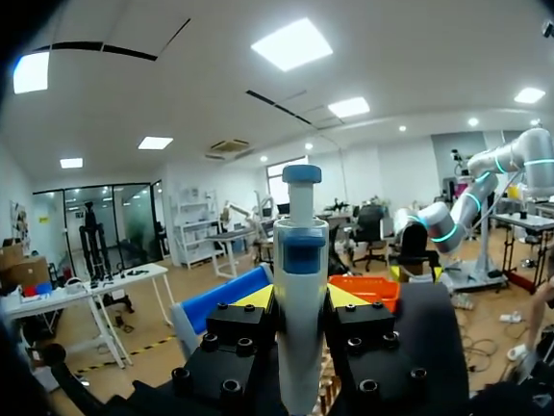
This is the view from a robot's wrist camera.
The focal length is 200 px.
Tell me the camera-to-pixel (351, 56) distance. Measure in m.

1.63

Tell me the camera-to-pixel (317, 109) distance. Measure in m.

3.02

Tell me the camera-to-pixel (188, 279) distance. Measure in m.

3.47

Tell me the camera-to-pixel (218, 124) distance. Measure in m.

3.16

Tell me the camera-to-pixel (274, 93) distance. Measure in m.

2.45

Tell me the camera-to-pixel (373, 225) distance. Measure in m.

3.16

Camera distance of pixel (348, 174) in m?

5.31

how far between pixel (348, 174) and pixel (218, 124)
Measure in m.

3.69

